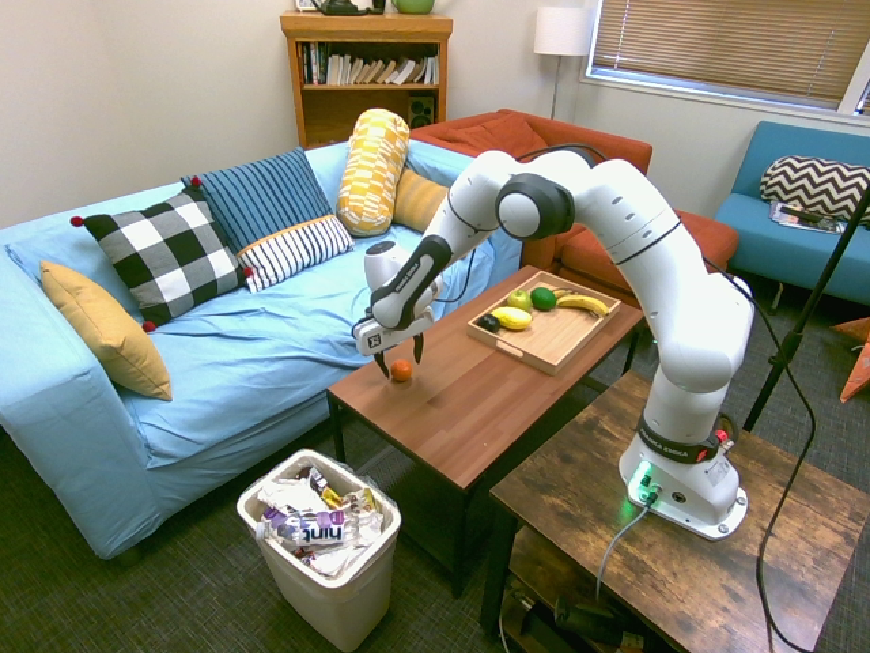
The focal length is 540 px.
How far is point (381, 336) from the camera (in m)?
1.257
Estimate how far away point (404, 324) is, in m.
1.084
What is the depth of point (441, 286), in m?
1.157
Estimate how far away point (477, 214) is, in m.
0.927
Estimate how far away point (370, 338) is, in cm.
124.6
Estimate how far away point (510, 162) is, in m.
0.887
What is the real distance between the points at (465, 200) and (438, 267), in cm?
13.1
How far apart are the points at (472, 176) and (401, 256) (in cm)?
29.0
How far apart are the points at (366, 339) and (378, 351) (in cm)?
5.9
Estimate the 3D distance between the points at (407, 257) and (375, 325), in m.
0.186
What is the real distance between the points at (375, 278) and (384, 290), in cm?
10.3
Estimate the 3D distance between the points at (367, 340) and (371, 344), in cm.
1.7
